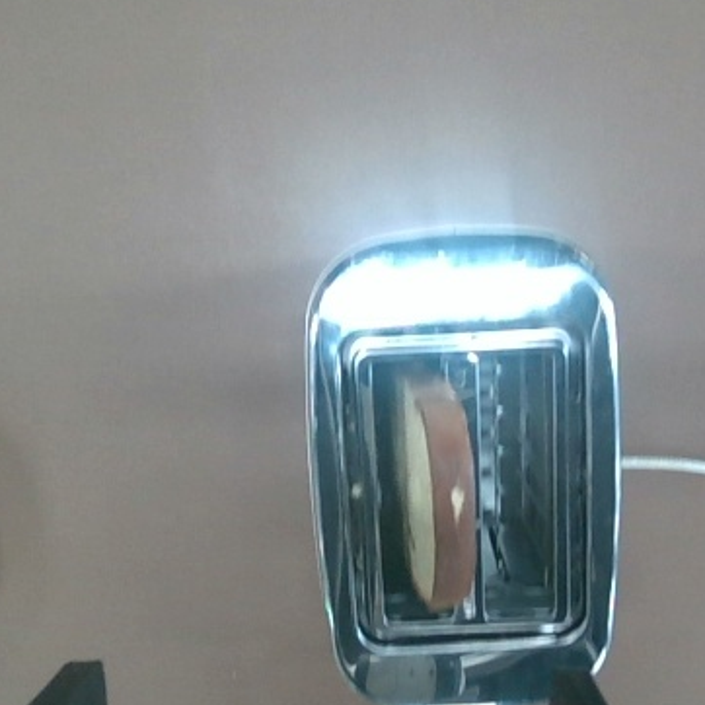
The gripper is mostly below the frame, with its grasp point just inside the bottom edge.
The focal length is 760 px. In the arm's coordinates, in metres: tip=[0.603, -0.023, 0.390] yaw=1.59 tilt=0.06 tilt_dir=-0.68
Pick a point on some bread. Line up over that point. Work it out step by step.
Bread: pixel (435, 466)
Where the gripper would land: (376, 460)
Offset right in the image ≈ 0.027 m
Offset up in the image ≈ 0.009 m
Image right, in the arm's axes = (cos(yaw), sin(yaw)) = (cos(1.59), sin(1.59)) = (-0.019, 1.000)
Image up, in the arm's axes = (-sin(yaw), cos(yaw)) = (-1.000, -0.019)
Move = offset right × image right + offset up × image up = 0.027 × (-0.019, 1.000) + 0.009 × (-1.000, -0.019) = (-0.010, 0.027) m
Target = tip + move = (0.603, -0.023) + (-0.010, 0.027) = (0.593, 0.004) m
Length of the move = √((-0.010)² + 0.027²) = 0.029 m
Already lined up (within 0.02 m)? 0.029 ≥ 0.02, so no
